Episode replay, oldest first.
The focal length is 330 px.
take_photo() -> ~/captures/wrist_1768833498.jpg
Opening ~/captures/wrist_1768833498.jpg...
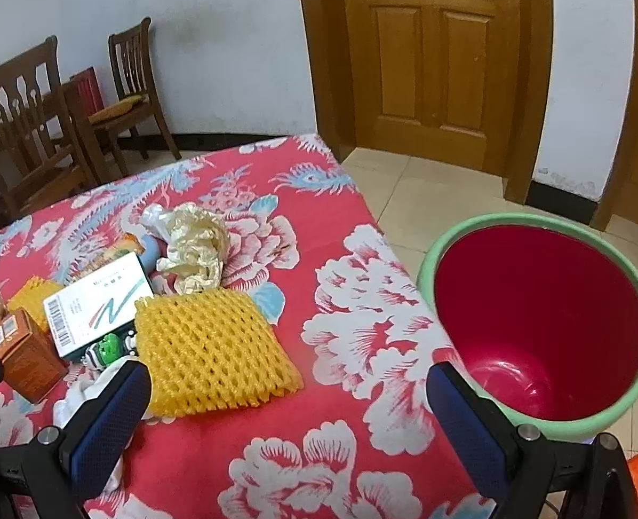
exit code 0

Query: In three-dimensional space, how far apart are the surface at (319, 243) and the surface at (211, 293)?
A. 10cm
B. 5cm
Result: A
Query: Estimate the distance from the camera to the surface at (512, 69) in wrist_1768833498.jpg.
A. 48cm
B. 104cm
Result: B
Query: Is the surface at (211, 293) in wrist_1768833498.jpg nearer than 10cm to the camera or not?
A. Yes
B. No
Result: B
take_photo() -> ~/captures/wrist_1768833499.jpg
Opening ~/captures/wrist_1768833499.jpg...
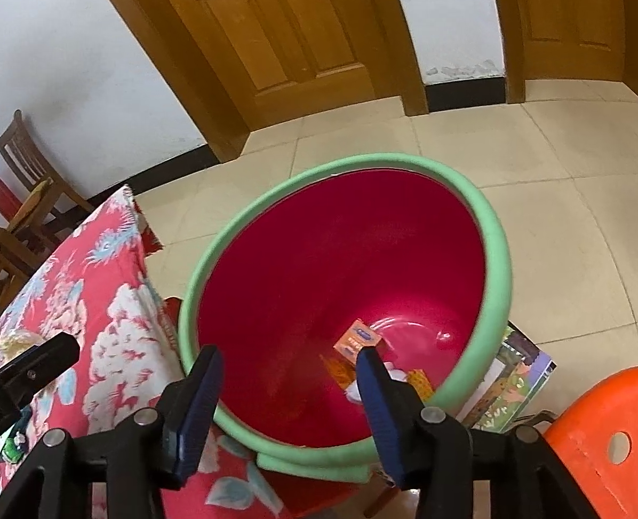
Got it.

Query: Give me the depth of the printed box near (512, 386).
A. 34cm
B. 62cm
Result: A
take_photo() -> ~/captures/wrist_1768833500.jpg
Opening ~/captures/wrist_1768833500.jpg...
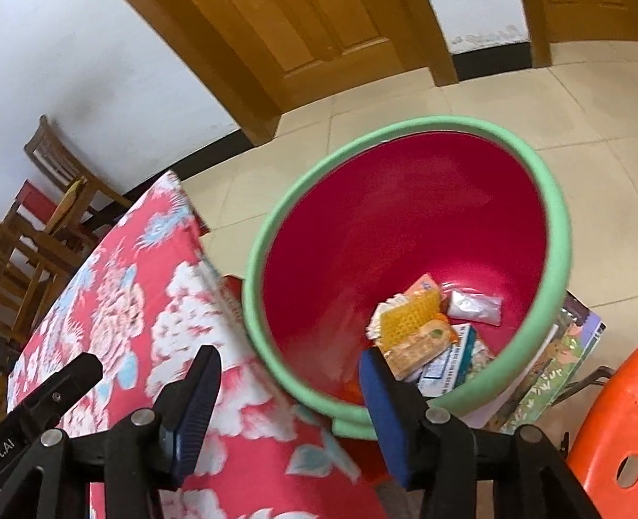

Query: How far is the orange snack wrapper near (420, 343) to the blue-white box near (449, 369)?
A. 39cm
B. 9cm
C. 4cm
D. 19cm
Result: C
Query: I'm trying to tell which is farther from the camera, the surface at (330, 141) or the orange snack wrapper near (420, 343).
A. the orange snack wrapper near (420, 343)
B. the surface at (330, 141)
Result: B
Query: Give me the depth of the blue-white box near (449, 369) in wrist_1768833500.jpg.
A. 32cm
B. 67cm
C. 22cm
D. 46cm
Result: A
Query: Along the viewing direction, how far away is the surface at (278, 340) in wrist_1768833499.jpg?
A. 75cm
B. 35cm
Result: B
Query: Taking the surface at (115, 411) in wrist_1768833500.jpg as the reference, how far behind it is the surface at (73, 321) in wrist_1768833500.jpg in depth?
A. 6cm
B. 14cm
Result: B
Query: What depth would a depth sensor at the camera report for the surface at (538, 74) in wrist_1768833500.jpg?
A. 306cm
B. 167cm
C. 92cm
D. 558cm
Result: C
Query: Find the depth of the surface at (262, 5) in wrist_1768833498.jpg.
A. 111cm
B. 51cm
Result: A
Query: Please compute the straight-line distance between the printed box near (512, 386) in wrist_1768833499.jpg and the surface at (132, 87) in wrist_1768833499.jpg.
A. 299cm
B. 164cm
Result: B
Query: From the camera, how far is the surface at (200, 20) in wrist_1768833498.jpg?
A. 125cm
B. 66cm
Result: A
